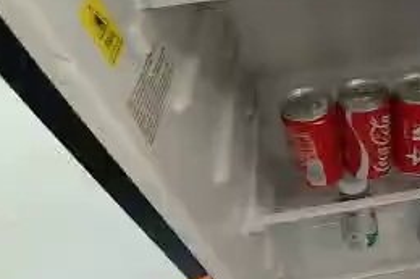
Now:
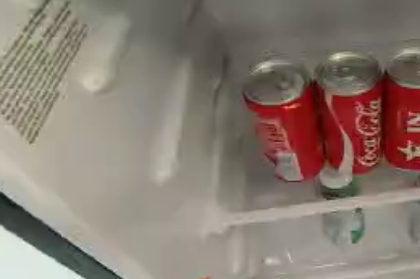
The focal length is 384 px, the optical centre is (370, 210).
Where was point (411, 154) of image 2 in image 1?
[416, 159]
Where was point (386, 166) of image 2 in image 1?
[396, 171]
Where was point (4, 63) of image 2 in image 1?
[136, 89]
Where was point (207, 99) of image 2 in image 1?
[244, 123]
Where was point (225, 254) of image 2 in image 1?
[261, 252]
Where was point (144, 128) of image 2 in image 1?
[207, 142]
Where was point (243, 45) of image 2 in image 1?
[269, 79]
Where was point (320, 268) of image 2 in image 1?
[340, 269]
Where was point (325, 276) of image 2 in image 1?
[345, 275]
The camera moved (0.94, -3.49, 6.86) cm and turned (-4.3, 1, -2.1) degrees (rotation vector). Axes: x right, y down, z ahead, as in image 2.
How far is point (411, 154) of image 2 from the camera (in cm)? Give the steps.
In image 1: (416, 159)
Lens distortion: small
Without the rotation = (416, 159) rotated by (4.3, -1, 2.1) degrees = (412, 131)
Parallax in y = 131 - 154 = -23 px
Pixels from centre = 131 - 210 = -79 px
Depth = (focal length * move down - pixels from centre * move ahead) / parallax = (384 * (-3.49) - (-79) * 6.86) / (-23) = (-1340.16 - (-541.94)) / (-23) = -798.22 / (-23) = 34.7 cm
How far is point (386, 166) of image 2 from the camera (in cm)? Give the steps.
In image 1: (396, 171)
Lens distortion: small
Without the rotation = (396, 171) rotated by (4.3, -1, 2.1) degrees = (391, 143)
Parallax in y = 143 - 166 = -23 px
Pixels from centre = 143 - 210 = -67 px
Depth = (focal length * move down - pixels from centre * move ahead) / parallax = (384 * (-3.49) - (-67) * 6.86) / (-23) = (-1340.16 - (-459.62)) / (-23) = -880.54 / (-23) = 38.3 cm
